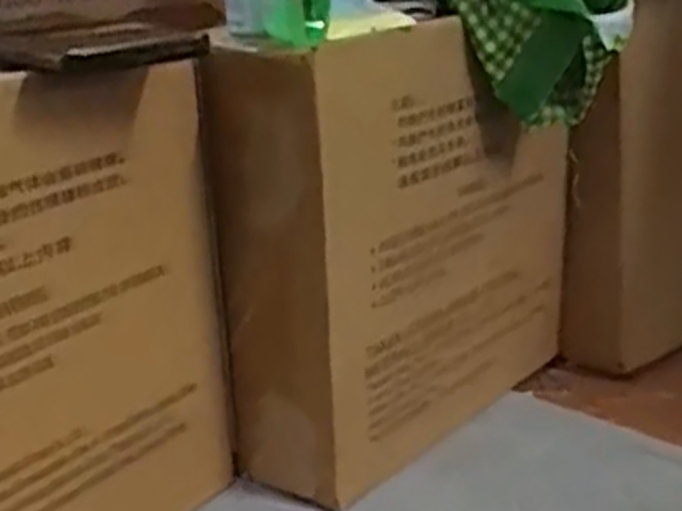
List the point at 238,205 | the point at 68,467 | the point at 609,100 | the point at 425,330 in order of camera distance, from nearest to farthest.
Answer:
the point at 68,467 → the point at 238,205 → the point at 425,330 → the point at 609,100

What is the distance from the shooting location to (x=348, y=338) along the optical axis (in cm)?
58.2

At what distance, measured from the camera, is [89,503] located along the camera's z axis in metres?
0.534

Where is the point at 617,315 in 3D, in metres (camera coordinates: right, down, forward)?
(0.206, 0.044, 0.774)

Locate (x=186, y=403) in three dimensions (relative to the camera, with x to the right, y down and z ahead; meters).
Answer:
(-0.090, 0.086, 0.587)

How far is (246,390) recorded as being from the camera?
2.054ft

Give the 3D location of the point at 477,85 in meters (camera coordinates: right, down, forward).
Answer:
(0.084, -0.105, 0.631)

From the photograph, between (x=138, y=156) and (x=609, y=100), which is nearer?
(x=138, y=156)

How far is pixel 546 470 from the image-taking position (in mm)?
625

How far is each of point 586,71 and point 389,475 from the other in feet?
0.911

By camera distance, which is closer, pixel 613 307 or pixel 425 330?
pixel 425 330

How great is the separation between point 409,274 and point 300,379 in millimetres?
91

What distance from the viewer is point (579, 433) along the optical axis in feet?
2.264

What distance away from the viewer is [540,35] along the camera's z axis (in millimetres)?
616

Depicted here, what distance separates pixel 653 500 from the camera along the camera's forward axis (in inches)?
23.86

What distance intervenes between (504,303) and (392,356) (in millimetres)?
134

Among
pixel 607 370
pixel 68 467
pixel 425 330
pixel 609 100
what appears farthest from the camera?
pixel 607 370

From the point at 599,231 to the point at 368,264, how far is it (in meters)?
0.245

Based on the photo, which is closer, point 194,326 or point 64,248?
point 64,248

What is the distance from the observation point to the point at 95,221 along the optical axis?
0.509 metres

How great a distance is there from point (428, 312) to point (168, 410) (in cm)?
17.7

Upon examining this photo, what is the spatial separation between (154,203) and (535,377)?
37.0 centimetres

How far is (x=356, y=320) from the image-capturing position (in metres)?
0.585
